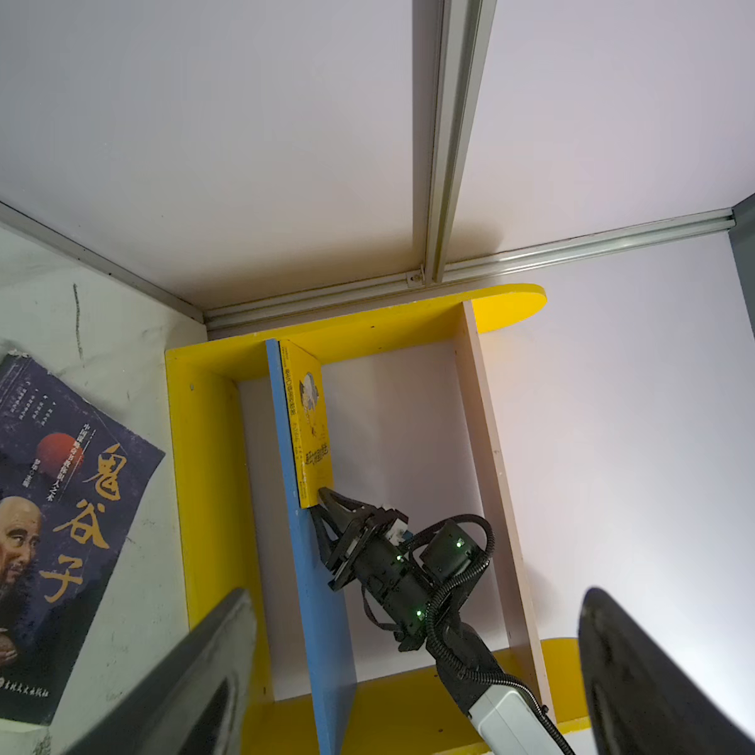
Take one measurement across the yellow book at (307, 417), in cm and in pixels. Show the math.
Physical size ≈ 20.7 cm
Opposite edges: (299, 348), (318, 502)
Size in the image = √((318 - 299)² + (502 - 348)²) = 155 px
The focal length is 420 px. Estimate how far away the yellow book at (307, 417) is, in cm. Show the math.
Distance = focal length × physical size / size in the image = 420 × 20.7 / 155 = 56.1 cm
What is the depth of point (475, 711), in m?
0.425
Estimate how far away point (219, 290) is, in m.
0.670
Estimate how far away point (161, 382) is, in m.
0.536
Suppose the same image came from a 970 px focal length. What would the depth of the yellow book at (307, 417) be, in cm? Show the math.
Distance = focal length × physical size / size in the image = 970 × 20.7 / 155 = 129.5 cm
